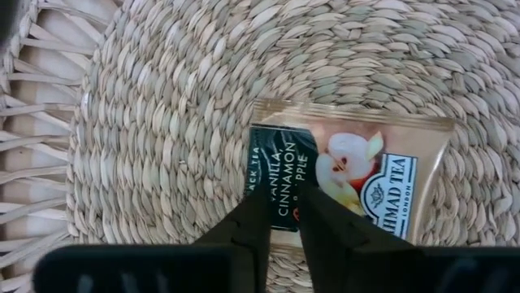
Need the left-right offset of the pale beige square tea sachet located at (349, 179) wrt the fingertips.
27 mm right
